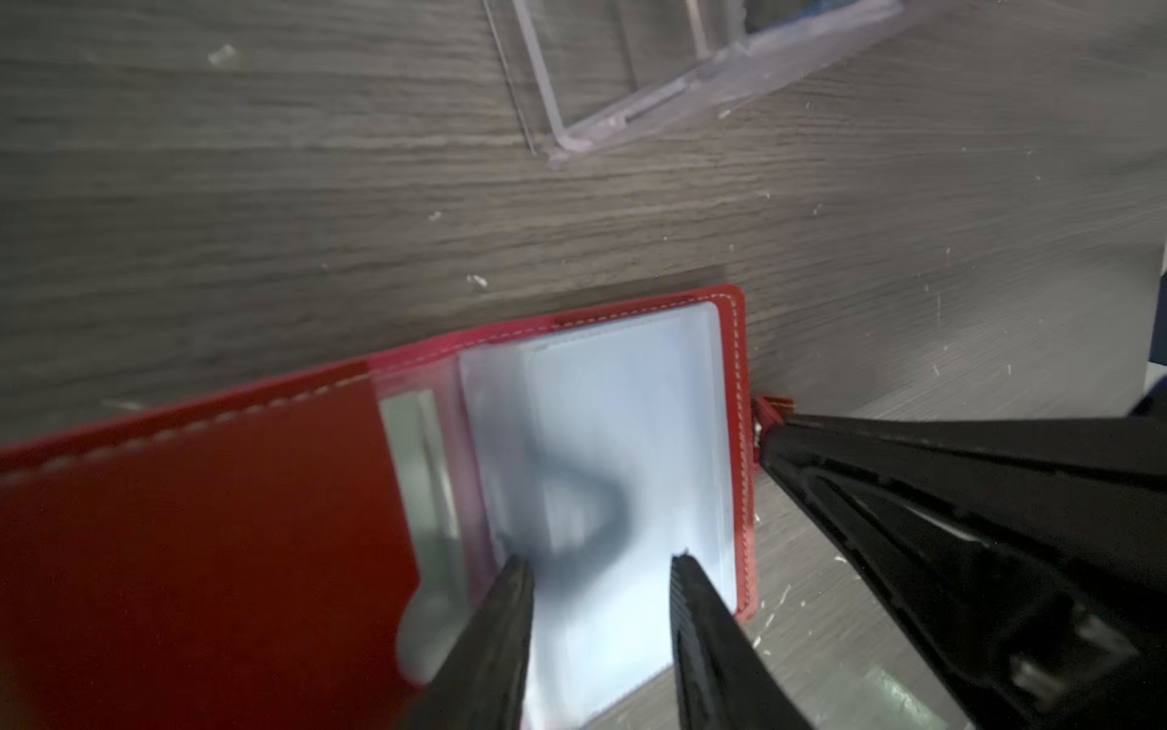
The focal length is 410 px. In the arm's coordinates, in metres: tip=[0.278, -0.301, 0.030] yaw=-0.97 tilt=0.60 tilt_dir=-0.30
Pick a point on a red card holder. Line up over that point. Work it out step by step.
Red card holder: pixel (189, 537)
Going straight down, the gripper lands at: (576, 572)
Error right in the picture ≈ -0.071 m
Error up in the picture ≈ 0.023 m
Picture right, in the arm's axes = (cos(yaw), sin(yaw)) = (cos(-0.97), sin(-0.97)) = (0.565, -0.825)
Picture up, in the arm's axes = (-sin(yaw), cos(yaw)) = (0.825, 0.565)
Move = error right × picture right + error up × picture up = -0.071 × (0.565, -0.825) + 0.023 × (0.825, 0.565) = (-0.021, 0.072) m
Target = tip + move = (0.278, -0.301) + (-0.021, 0.072) = (0.257, -0.229) m
Distance to move = √((-0.021)² + 0.072²) = 0.075 m
Lined up before moving (within 0.02 m)? 0.075 ≥ 0.02, so no
